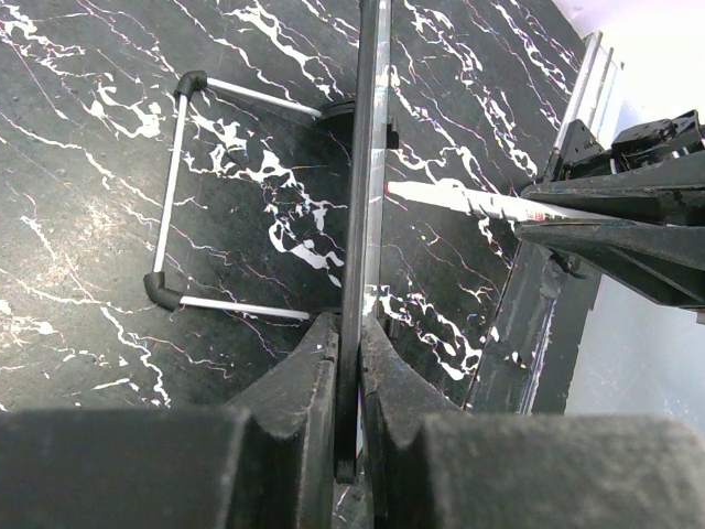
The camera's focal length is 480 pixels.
Prompt: Tell me the distance from the viewpoint to the spot at x=278, y=382. In mm, please.
Response: 88

Prompt: Please verify whether the lens is less than 200 mm from the spot at x=448, y=328.
Response: no

Prompt: Which of the spot at x=171, y=326 and the spot at x=400, y=129 is the camera farther from?
Response: spot at x=400, y=129

Prompt: What is the depth value of the spot at x=574, y=259? In mm, please.
Response: 516

Prompt: What's the camera depth reading for the spot at x=477, y=405? In mm, please.
Response: 402

Prompt: In this picture, how far from the camera is the spot at x=695, y=406? In mm, please.
Response: 619

Prompt: Using depth, how far is the spot at x=695, y=406 from the spot at x=171, y=326? In mm, please.
Response: 674

